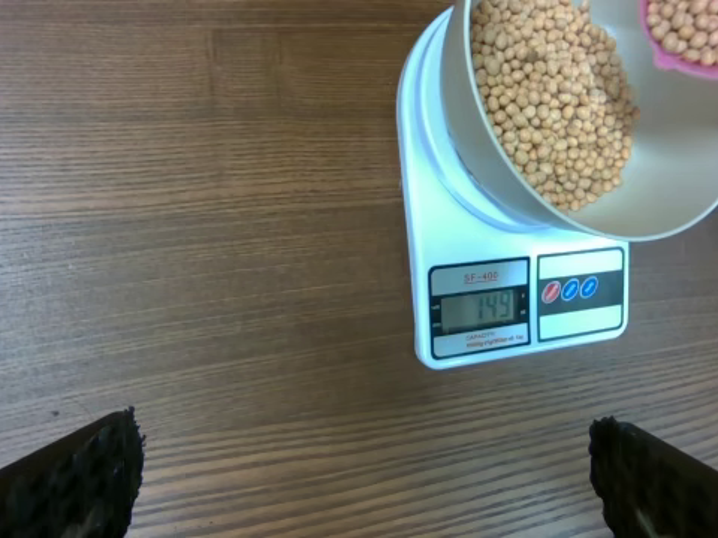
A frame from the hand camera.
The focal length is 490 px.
Depth comparison between the point at 222,467 and the point at 658,390: which is farther?
a) the point at 658,390
b) the point at 222,467

a) the point at 658,390

Say which is more distant from the camera: the point at 706,190 or the point at 660,272.
a) the point at 706,190
b) the point at 660,272

b) the point at 660,272

What's the distance to the point at 237,490 from the camera position?
a) 26.5 cm
b) 75.7 cm
c) 44.8 cm
d) 127.9 cm

a) 26.5 cm

Roughly how far is the point at 706,190 from the point at 658,390 in the actual scene?
a) 17.4 cm
b) 8.3 cm

a) 17.4 cm

Estimate the camera's range to the point at 661,120.
a) 47.3 cm
b) 27.3 cm
c) 15.7 cm

b) 27.3 cm

Please tell me the depth of the point at 628,130 as seen from the camera.
a) 17.6 cm
b) 28.2 cm
c) 45.1 cm
d) 11.0 cm

b) 28.2 cm

